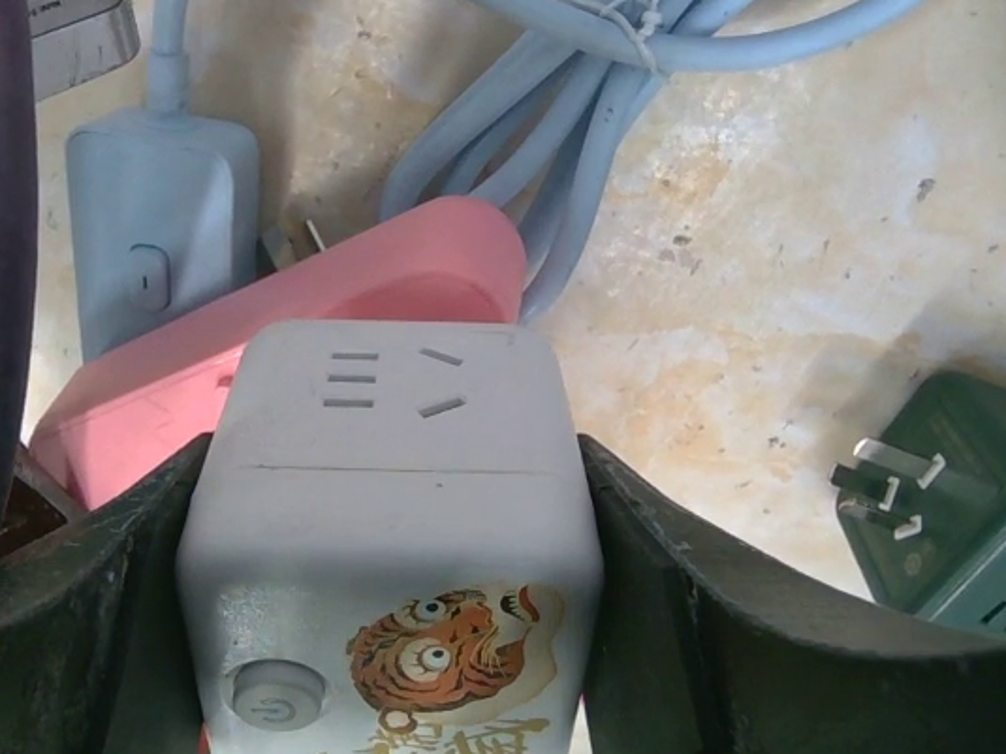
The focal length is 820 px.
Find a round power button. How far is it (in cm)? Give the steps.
Location: (279, 691)
Edge pixels: (234, 695), (324, 695)
Apparent size = 324 - 234 = 90 px
True size ≈ 1.2 cm
Depth = focal length * true size / apparent size = 820 * 1.2 / 90 = 10.9 cm
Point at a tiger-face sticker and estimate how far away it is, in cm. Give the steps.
Location: (452, 659)
Edge pixels: (350, 670), (552, 647)
Apparent size = sqrt((552 - 350)^2 + (670 - 647)^2) = 203 px
True size ≈ 2.8 cm
Depth = focal length * true size / apparent size = 820 * 2.8 / 203 = 11.3 cm
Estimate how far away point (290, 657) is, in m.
0.11
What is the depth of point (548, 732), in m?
0.12
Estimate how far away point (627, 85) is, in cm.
18.2
